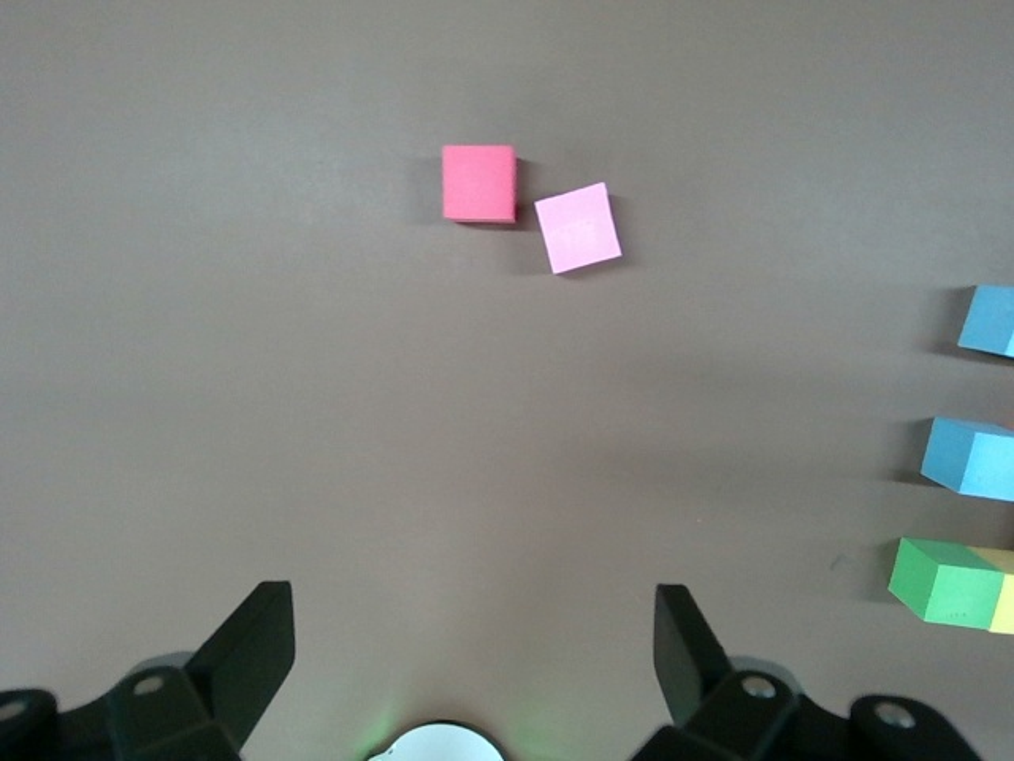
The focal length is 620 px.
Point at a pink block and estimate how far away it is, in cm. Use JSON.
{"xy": [480, 173], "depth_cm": 51.8}
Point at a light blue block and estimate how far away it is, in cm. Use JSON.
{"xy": [970, 455], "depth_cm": 54.7}
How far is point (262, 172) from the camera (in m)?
0.58
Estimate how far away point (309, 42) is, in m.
0.56
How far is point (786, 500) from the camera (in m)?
0.62
